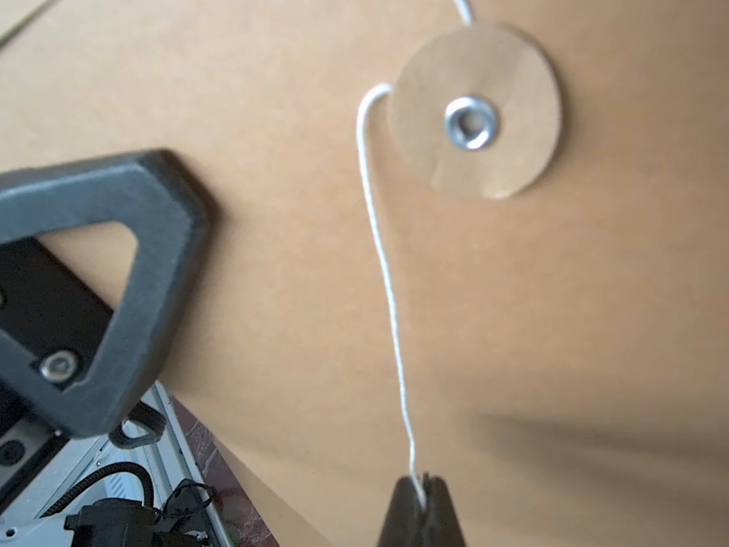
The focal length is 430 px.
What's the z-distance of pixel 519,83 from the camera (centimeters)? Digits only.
5.3
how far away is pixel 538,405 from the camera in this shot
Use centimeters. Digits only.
9.0
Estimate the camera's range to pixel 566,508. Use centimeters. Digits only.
11.1
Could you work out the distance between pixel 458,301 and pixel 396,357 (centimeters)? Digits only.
2.3
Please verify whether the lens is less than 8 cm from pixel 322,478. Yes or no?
No
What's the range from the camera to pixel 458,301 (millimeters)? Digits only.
80
